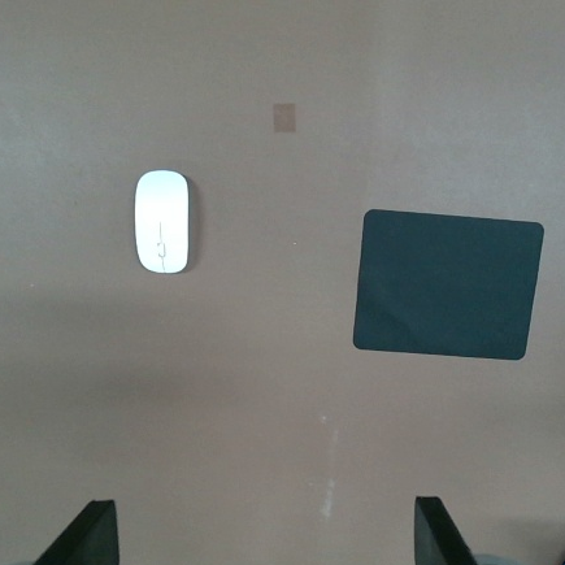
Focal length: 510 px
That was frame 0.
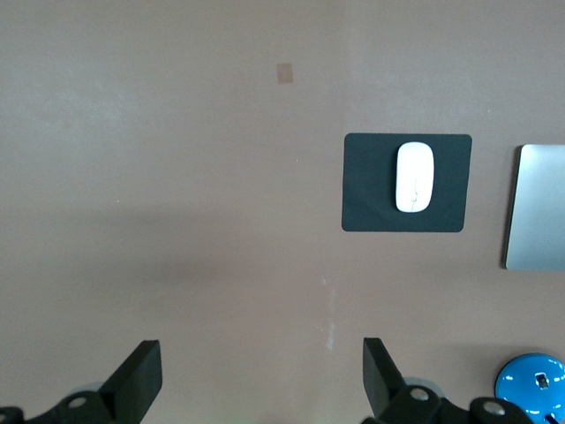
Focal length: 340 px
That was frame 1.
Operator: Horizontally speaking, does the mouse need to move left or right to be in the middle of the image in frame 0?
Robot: right
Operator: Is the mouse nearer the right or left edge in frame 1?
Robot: right
